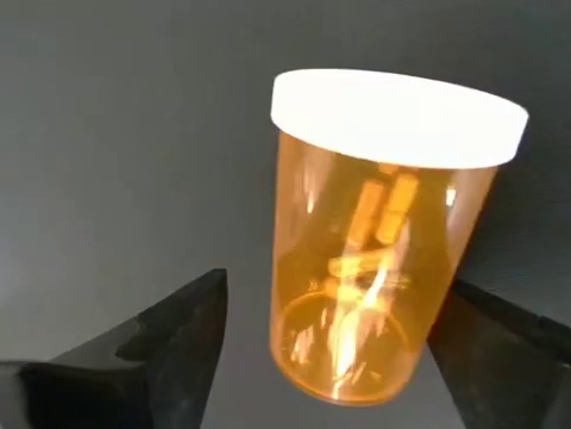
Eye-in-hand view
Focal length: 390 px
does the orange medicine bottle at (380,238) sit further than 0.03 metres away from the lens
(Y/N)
Y
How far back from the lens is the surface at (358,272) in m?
0.075 metres
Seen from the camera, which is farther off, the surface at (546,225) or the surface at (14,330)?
the surface at (14,330)
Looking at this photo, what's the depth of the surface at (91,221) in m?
0.154 metres
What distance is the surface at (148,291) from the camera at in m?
0.158 metres
